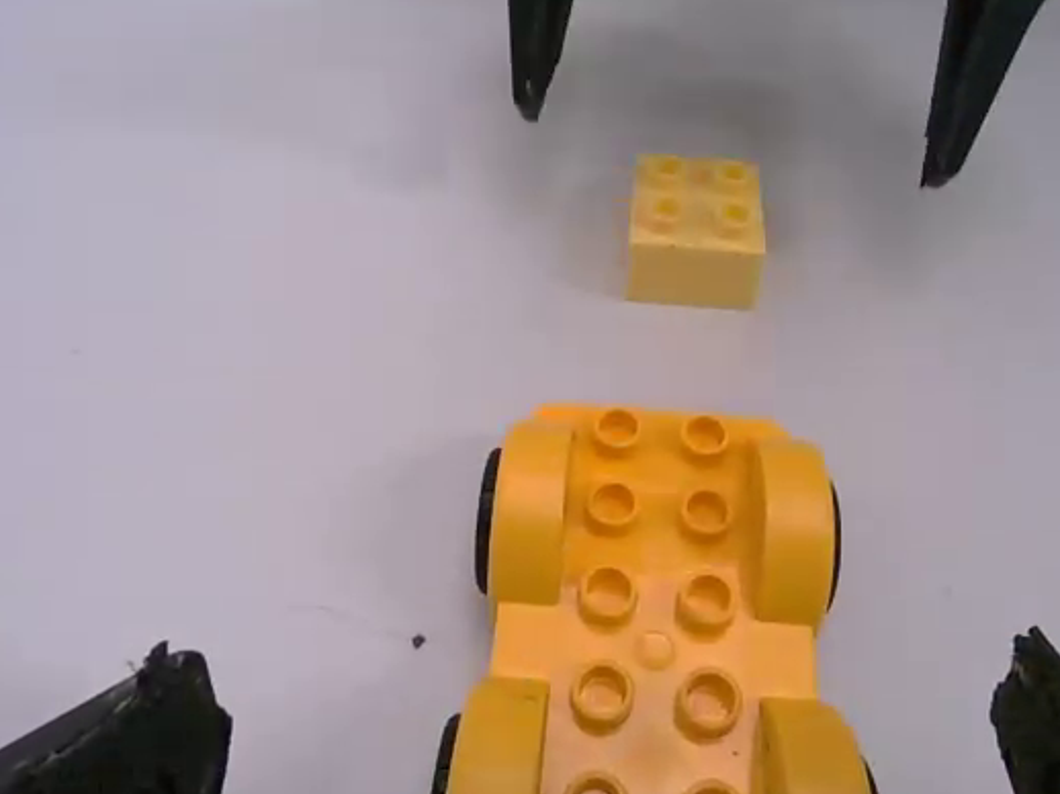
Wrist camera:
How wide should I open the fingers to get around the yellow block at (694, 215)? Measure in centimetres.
3.2
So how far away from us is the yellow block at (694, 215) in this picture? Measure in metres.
0.194
